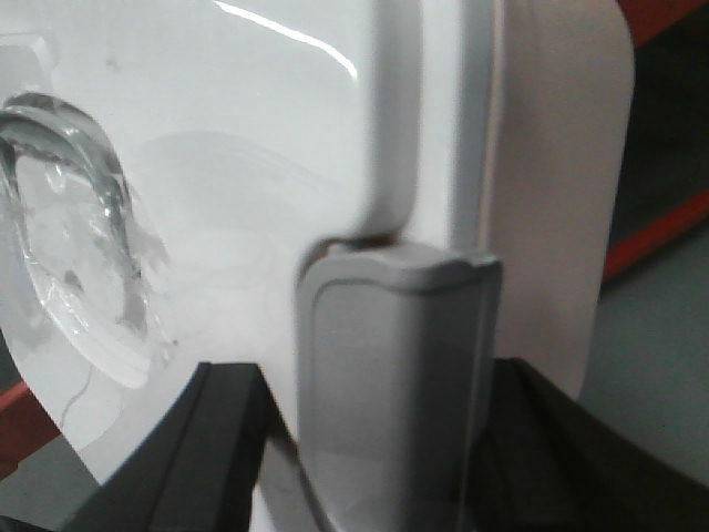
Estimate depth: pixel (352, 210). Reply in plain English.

In camera coordinates, pixel (352, 210) has a depth of 85 mm.

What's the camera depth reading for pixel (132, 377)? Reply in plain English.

Pixel (132, 377) has a depth from the camera of 168 mm.

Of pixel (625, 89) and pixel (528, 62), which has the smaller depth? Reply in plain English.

Comparing how far pixel (625, 89) and pixel (528, 62) are from the camera, the nearer is pixel (528, 62).

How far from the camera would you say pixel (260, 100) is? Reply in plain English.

The camera sees pixel (260, 100) at a depth of 90 mm.

